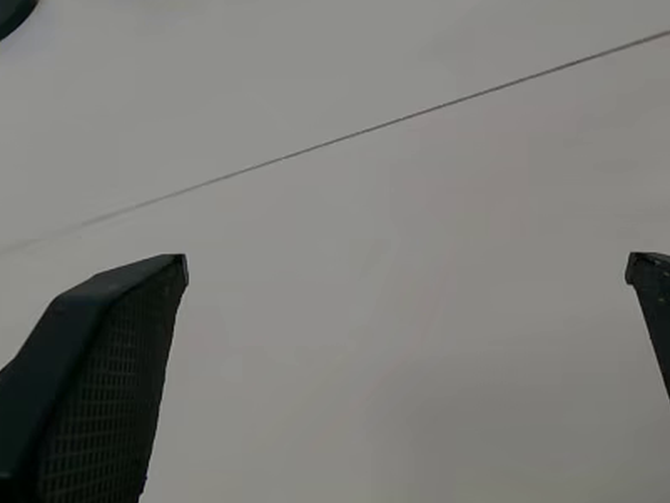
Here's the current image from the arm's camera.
The distance between the lens and the spot at pixel (54, 433) is 0.060 m.
The distance between the lens and the spot at pixel (533, 102) is 0.231 m.
The distance between the lens and the spot at pixel (635, 283) is 0.101 m.
The distance between the lens and the spot at pixel (134, 325) is 0.080 m.
The distance between the lens and the spot at pixel (35, 251) is 0.344 m.
The distance between the lens and the spot at pixel (97, 294) is 0.076 m.
By my estimate, the spot at pixel (40, 416) is 0.060 m from the camera.
